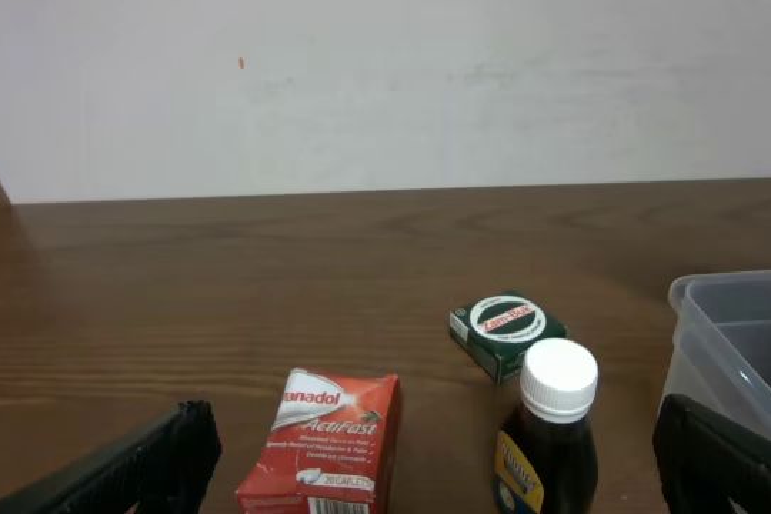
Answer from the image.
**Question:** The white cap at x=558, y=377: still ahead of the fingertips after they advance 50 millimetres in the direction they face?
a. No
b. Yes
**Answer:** b. Yes

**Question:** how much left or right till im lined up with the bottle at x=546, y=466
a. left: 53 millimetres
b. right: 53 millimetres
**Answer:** b. right: 53 millimetres

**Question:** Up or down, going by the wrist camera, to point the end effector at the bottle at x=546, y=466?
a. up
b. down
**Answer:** b. down

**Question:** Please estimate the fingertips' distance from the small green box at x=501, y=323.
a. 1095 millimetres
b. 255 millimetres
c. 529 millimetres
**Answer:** b. 255 millimetres

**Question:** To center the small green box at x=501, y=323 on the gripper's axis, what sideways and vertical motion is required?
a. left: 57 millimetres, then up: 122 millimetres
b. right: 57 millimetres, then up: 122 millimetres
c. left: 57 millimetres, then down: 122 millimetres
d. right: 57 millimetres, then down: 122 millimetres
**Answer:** d. right: 57 millimetres, then down: 122 millimetres

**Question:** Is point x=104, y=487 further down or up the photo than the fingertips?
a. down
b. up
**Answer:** a. down

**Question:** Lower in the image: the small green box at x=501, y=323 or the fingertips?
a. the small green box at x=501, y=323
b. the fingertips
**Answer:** b. the fingertips

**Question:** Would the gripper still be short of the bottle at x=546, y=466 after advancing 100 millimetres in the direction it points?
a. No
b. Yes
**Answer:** a. No

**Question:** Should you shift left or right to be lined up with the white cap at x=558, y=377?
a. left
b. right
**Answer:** b. right

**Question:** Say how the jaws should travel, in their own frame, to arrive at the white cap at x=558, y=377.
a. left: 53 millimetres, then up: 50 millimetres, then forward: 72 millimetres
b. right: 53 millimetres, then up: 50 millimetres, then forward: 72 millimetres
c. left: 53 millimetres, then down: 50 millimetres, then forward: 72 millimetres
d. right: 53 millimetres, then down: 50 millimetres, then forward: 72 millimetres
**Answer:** d. right: 53 millimetres, then down: 50 millimetres, then forward: 72 millimetres

